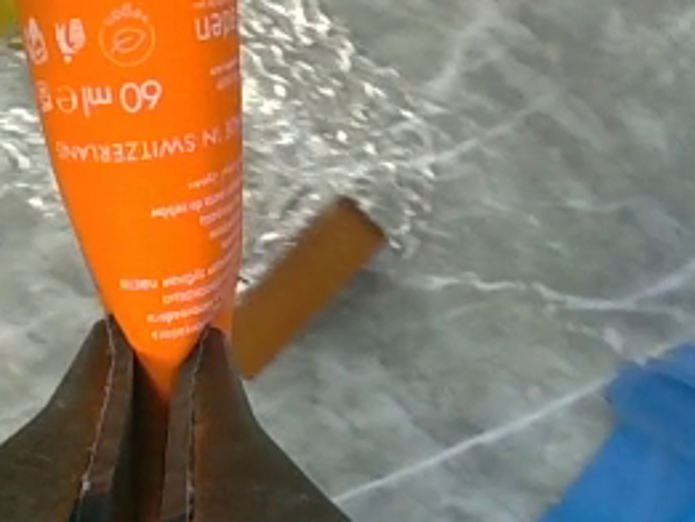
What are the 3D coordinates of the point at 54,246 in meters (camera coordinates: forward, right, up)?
(0.380, -0.109, 0.005)

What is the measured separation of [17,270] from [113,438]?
0.298 m

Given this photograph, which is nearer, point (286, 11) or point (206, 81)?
point (206, 81)

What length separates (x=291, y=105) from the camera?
0.382 metres

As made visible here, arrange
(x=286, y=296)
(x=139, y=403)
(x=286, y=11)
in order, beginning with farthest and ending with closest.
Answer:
(x=286, y=11)
(x=286, y=296)
(x=139, y=403)

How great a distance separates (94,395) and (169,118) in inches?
1.28

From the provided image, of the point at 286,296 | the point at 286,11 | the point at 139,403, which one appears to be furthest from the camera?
the point at 286,11

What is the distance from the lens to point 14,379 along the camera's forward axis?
15.05 inches

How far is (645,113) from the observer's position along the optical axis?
390 mm

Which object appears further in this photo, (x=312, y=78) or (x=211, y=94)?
(x=312, y=78)

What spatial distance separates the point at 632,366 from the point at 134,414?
1.002ft

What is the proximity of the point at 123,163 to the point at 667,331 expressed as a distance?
1.020 feet

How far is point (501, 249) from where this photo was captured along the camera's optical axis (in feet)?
1.278

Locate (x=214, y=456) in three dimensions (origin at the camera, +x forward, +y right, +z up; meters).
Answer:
(0.095, -0.012, -0.018)

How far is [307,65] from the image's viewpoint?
382mm

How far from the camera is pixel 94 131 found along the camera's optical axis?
0.118 m

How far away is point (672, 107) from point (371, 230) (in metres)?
0.146

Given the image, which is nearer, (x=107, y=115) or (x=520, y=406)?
(x=107, y=115)

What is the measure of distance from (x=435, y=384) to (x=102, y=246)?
277mm

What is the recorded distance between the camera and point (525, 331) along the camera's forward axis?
39.2 centimetres

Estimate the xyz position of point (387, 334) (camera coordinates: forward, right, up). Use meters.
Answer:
(0.389, 0.013, -0.026)

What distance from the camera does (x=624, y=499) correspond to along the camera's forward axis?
1.121 feet

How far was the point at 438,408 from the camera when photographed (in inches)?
15.41
